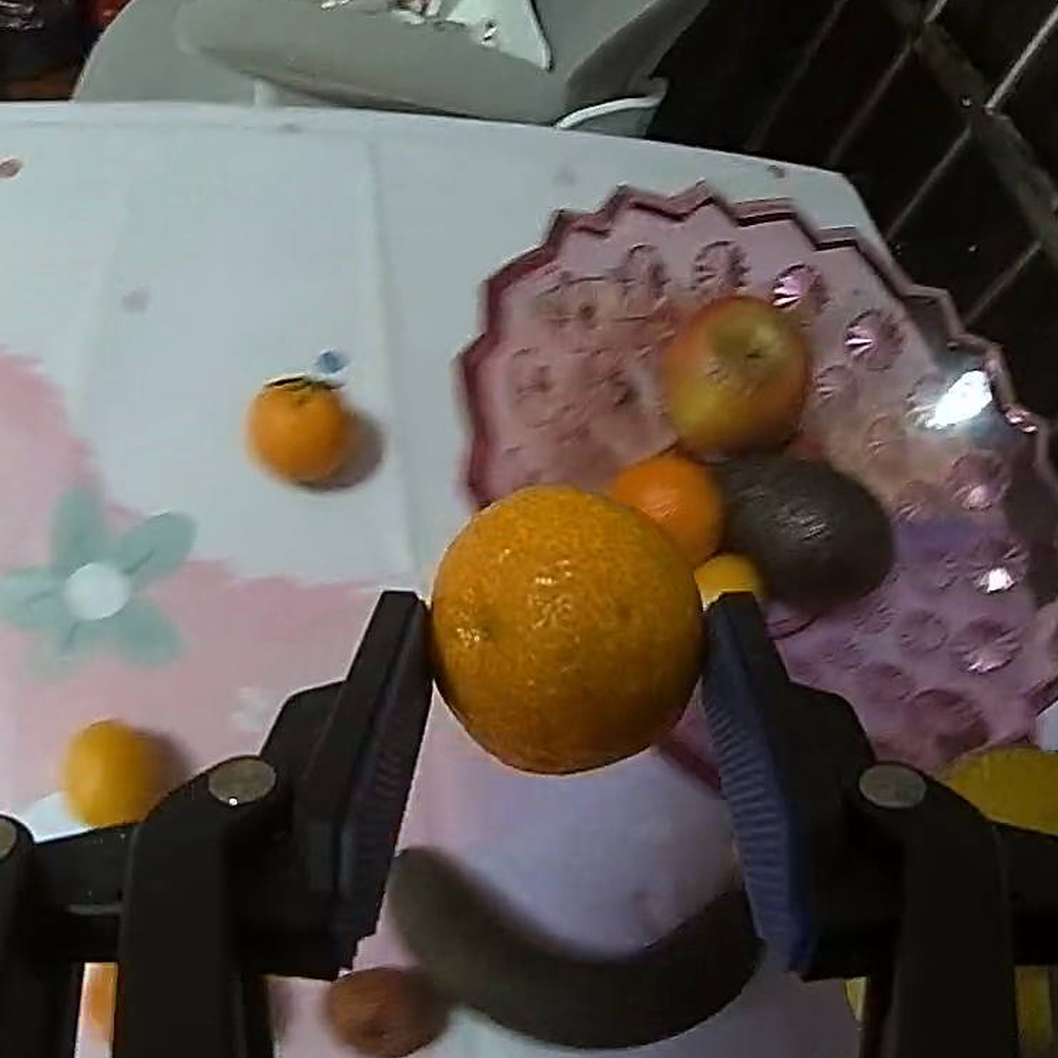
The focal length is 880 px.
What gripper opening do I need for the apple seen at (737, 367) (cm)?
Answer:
6.1 centimetres
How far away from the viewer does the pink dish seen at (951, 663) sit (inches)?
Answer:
12.7 inches
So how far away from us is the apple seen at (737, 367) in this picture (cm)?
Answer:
34.2 centimetres
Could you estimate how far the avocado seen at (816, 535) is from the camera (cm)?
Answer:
32.2 centimetres
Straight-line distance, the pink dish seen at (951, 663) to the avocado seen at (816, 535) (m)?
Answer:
0.085 metres
